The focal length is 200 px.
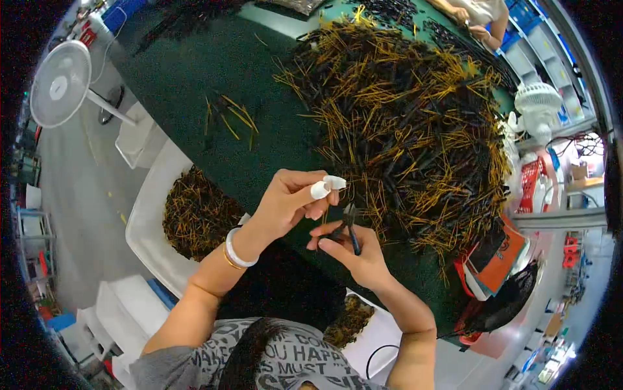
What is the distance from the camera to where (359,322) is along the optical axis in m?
0.992

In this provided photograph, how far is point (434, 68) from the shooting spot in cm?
27.1

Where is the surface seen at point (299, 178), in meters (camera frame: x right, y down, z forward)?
(-0.021, -0.014, 0.250)

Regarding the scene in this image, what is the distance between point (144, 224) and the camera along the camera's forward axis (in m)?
0.672

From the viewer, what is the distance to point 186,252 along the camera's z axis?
35.32 inches

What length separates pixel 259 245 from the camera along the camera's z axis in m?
0.274

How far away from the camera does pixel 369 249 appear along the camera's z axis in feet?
0.849

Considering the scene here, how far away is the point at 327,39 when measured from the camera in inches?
14.02

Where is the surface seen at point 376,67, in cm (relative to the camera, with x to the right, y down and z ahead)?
(11.2, -22.8, 31.3)

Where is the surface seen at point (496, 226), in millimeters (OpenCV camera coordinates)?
(490, 101, 366)

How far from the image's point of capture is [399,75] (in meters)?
0.286

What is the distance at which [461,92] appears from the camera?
0.816ft
